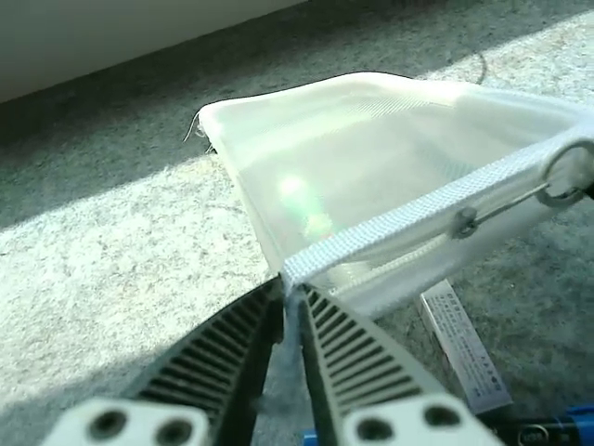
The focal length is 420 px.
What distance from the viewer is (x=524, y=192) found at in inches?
6.22

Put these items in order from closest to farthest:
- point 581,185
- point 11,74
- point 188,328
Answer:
point 581,185
point 188,328
point 11,74

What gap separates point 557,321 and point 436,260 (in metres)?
0.076

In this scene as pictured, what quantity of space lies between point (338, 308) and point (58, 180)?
283 mm

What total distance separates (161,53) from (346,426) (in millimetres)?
435

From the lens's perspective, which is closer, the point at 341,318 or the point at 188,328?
the point at 341,318

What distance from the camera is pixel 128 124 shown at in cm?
34.9

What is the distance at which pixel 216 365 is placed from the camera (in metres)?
0.093

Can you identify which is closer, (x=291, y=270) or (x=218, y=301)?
(x=291, y=270)

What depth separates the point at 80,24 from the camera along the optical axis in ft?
1.216

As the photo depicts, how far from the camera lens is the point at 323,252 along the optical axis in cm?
13.7

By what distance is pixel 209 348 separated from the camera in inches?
3.82

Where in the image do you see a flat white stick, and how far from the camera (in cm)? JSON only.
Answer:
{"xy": [459, 345], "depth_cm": 18.9}

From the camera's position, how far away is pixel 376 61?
35.8 centimetres

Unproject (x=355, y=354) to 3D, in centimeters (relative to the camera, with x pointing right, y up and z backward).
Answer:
(1.2, -2.7, -9.6)

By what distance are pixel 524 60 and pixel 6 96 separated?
461mm

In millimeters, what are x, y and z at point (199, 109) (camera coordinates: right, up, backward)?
(-85, 104, -349)

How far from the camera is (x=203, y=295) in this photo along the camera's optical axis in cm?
22.5
